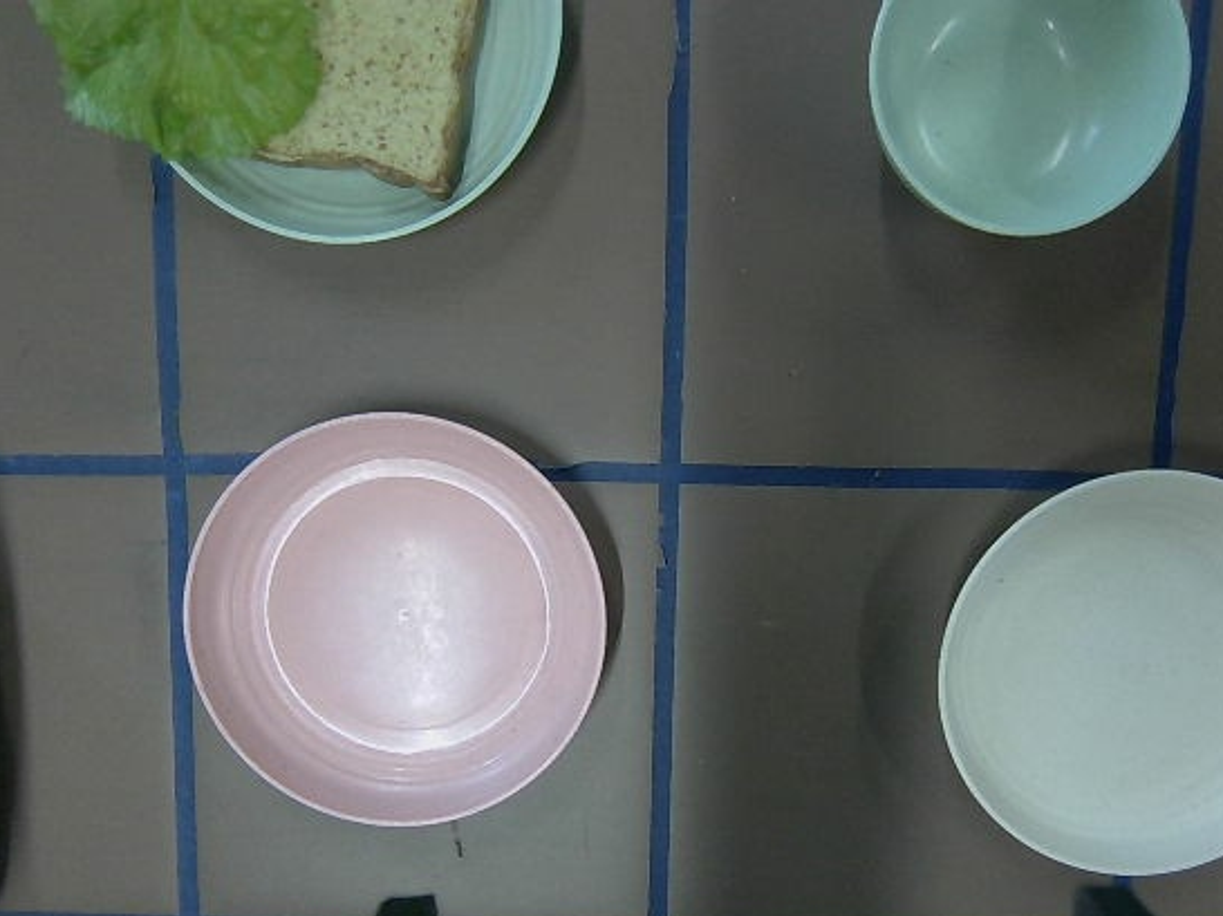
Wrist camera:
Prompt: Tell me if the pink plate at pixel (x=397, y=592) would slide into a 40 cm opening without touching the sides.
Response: Yes

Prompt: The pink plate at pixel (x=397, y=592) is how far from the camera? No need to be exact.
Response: 51 cm

